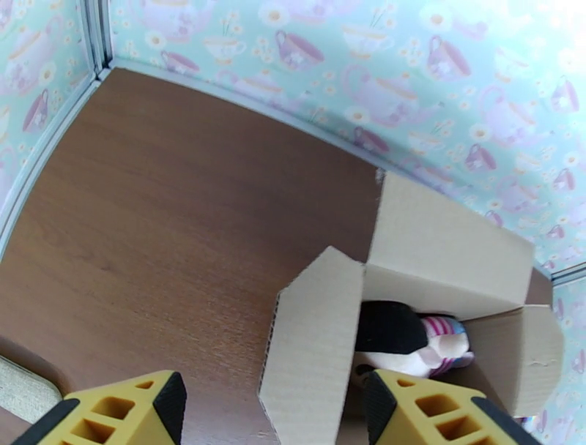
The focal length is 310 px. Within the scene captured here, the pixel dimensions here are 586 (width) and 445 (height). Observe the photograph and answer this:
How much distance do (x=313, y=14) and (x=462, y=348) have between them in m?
0.417

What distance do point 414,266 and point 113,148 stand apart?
1.168 ft

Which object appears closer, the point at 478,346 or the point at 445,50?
the point at 445,50

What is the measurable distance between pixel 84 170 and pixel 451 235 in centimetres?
39.7

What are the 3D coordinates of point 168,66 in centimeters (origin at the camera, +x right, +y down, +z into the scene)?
(-17.1, -25.7, 40.9)

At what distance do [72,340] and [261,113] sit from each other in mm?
380

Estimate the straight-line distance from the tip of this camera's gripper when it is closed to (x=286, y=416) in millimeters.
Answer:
67

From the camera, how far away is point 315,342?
6.28 inches

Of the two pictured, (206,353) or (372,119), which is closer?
(206,353)

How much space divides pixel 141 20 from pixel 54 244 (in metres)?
0.326

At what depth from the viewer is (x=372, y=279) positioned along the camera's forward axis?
22.6cm

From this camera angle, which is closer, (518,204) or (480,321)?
(480,321)

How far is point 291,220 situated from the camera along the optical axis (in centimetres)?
37.5

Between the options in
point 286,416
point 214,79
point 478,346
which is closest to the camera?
point 286,416

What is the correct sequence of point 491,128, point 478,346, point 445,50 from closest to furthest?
point 445,50 → point 478,346 → point 491,128

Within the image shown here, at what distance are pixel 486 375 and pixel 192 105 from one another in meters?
0.514

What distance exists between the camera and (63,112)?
14.18 inches

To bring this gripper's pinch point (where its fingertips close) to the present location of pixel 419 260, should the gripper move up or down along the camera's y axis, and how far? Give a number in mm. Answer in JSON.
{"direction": "up", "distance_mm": 26}

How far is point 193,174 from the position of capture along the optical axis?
357mm

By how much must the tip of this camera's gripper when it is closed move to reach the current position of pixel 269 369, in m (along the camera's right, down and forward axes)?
(-0.006, 0.020, 0.051)

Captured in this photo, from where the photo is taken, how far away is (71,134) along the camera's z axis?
323mm

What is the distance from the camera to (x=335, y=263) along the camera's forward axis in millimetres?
182

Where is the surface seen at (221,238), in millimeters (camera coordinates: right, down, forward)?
(-63, 8, 344)

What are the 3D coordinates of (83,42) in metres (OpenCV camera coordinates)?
(-0.300, -0.290, 0.328)

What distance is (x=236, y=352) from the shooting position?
310mm

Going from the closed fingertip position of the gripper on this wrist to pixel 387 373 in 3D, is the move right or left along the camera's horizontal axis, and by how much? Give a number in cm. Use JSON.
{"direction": "right", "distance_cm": 3.1}

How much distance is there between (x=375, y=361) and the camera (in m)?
0.253
